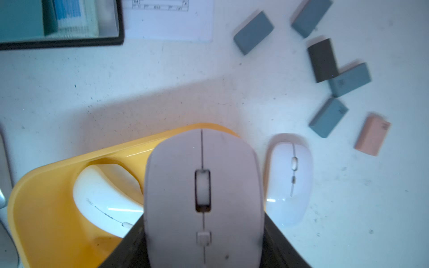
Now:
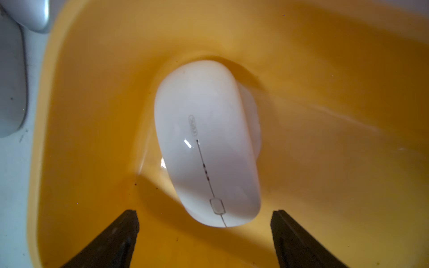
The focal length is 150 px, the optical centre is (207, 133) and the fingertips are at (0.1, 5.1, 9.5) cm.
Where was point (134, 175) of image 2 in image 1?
[92, 240]
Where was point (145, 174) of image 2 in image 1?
[98, 236]
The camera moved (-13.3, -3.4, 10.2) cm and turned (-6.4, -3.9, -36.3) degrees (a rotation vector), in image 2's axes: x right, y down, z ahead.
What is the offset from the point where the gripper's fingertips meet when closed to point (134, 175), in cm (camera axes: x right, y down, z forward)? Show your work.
Match in image 1: (92, 240)
Lens distortion: small, but non-square pixels can throw off triangulation
Depth ≈ 13.8 cm
Right of the camera ≈ -6.7 cm
Down from the camera ≈ 3.6 cm
From the fingertips = (right, down, depth) - fingertips = (-6.7, 3.6, 13.8) - (0.1, 5.1, 9.5) = (-6.8, -1.5, 4.3) cm
Between the fingers? no
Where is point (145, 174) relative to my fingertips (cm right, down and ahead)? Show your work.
Match in image 1: (98, 236)
Lens distortion: small
Corrected for the turn = (98, 236) rotated by (6.4, 3.9, 36.3) degrees = (86, 138)
Shift in x = 86 - 145 = -59 px
Pixels from centre = 86 - 207 = -121 px
Depth = (focal length · move right - pixels from centre · move ahead) / shift = (150 · (-13.3) - (-121) · 10.2) / (-59) = (-1995 - (-1234.2)) / (-59) = -760.8 / (-59) = 12.9 cm
Right of the camera ≈ -5.3 cm
Down from the camera ≈ 3.2 cm
From the fingertips = (right, down, depth) - fingertips = (-5.3, 3.2, 12.9) - (0.1, 5.1, 9.5) = (-5.4, -1.9, 3.4) cm
Between the fingers? no
